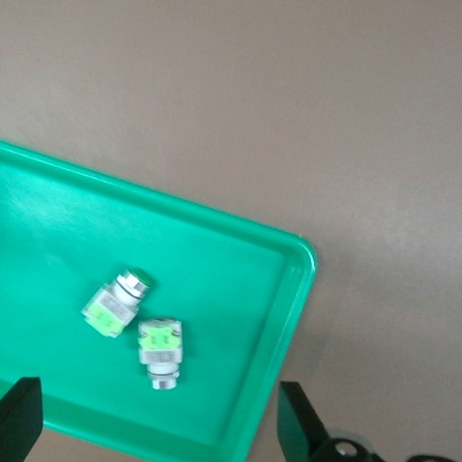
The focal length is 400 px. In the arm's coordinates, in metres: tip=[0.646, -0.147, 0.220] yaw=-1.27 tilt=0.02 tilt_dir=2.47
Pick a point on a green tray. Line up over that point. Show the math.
Green tray: at (40, 230)
Spot straight below the gripper: (178, 294)
Gap right in the picture ~ -0.131 m
Gap up in the picture ~ 0.065 m
Picture right, in the arm's axes = (cos(yaw), sin(yaw)) = (cos(-1.27), sin(-1.27)) = (0.296, -0.955)
Picture up, in the arm's axes = (-sin(yaw), cos(yaw)) = (0.955, 0.296)
Move = gap right * picture right + gap up * picture up = -0.131 * (0.296, -0.955) + 0.065 * (0.955, 0.296) = (0.023, 0.144) m
New position = tip + move = (0.646, -0.147) + (0.023, 0.144) = (0.669, -0.003) m
Length of the move = sqrt(0.023**2 + 0.144**2) = 0.146 m
Already lined up (within 0.02 m)? 0.146 >= 0.02, so no
